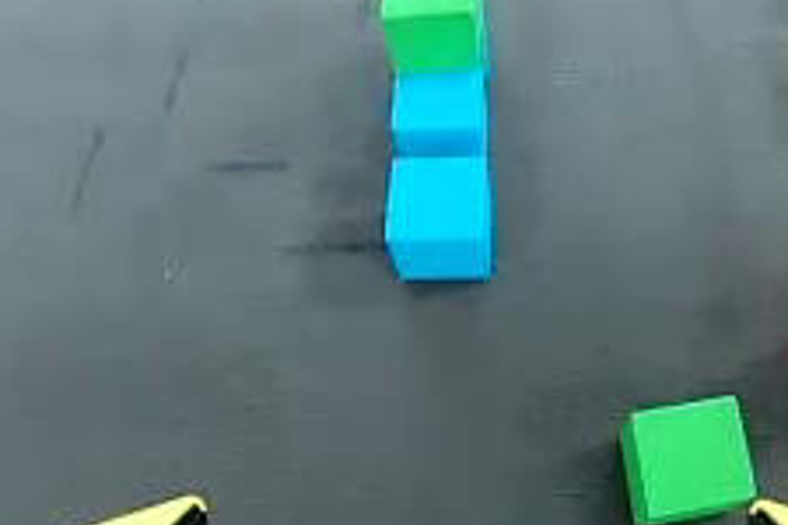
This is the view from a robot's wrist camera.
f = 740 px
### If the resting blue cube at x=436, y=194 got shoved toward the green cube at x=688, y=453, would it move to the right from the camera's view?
yes

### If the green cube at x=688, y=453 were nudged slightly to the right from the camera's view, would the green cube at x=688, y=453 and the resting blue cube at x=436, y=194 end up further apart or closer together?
further apart

